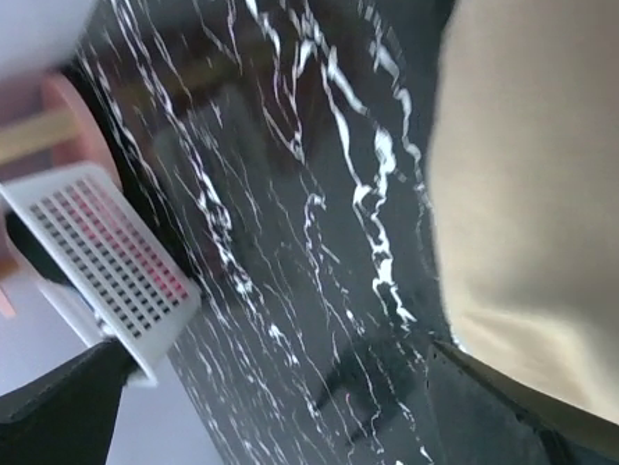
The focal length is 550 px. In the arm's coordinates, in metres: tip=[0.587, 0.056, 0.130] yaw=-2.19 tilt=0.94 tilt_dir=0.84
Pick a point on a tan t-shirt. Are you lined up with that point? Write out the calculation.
Tan t-shirt: pixel (579, 173)
Spot straight below the gripper: (534, 191)
Gap right in the image ≈ 0.017 m
Gap up in the image ≈ 0.022 m
Image right, in the arm's axes = (cos(yaw), sin(yaw)) = (cos(-2.19), sin(-2.19)) = (-0.580, -0.814)
Image up, in the arm's axes = (-sin(yaw), cos(yaw)) = (0.814, -0.580)
Move = gap right × image right + gap up × image up = 0.017 × (-0.580, -0.814) + 0.022 × (0.814, -0.580) = (0.008, -0.027) m
Goal = tip + move = (0.587, 0.056) + (0.008, -0.027) = (0.595, 0.029) m
Length of the move = √(0.008² + (-0.027)²) = 0.028 m
Lined up (within 0.02 m)? 0.028 ≥ 0.02, so no
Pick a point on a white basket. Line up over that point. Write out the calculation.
White basket: pixel (99, 277)
Spot straight below the gripper: (534, 191)
Gap right in the image ≈ -0.331 m
Gap up in the image ≈ -0.253 m
Image right, in the arm's axes = (cos(yaw), sin(yaw)) = (cos(-2.19), sin(-2.19)) = (-0.580, -0.814)
Image up, in the arm's axes = (-sin(yaw), cos(yaw)) = (0.814, -0.580)
Move = gap right × image right + gap up × image up = -0.331 × (-0.580, -0.814) + (-0.253) × (0.814, -0.580) = (-0.014, 0.416) m
Goal = tip + move = (0.587, 0.056) + (-0.014, 0.416) = (0.573, 0.472) m
Length of the move = √((-0.014)² + 0.416²) = 0.416 m
Lined up before the move (within 0.02 m)? 0.416 ≥ 0.02, so no
